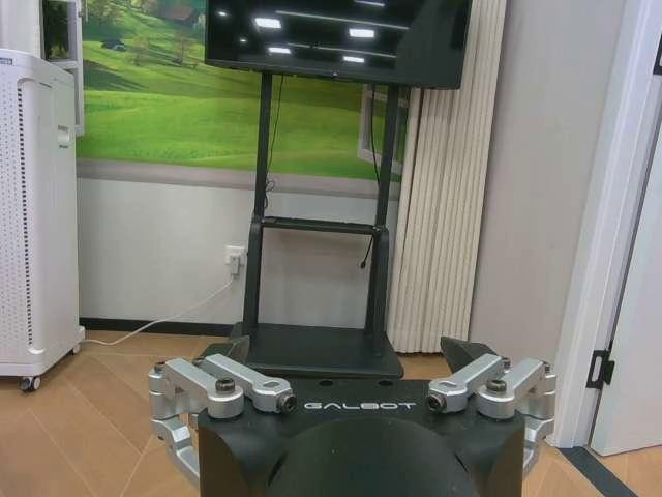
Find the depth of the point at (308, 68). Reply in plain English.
Approximately 4.9 feet.

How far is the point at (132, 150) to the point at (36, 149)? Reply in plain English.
Roughly 1.7 feet in a straight line.

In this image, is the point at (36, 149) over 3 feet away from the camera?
yes

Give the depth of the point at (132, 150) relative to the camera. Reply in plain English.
Maybe 5.7 feet.

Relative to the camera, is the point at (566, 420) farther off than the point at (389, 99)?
no

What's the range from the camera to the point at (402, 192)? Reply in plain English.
Roughly 5.7 feet from the viewpoint.

